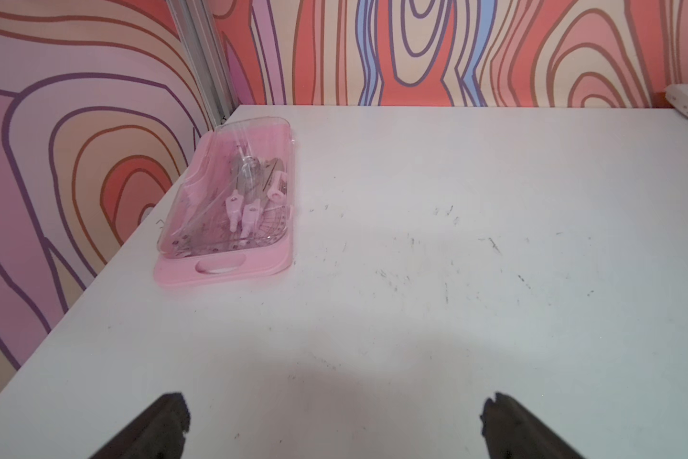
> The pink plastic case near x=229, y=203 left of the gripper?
Yes
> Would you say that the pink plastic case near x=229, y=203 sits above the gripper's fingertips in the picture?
Yes
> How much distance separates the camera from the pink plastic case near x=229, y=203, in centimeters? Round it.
28 centimetres
